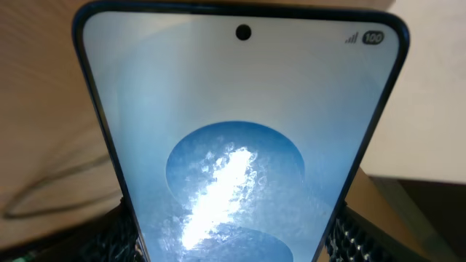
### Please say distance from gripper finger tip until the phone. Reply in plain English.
Straight-line range from the fingertips to the phone: 2.1 inches.

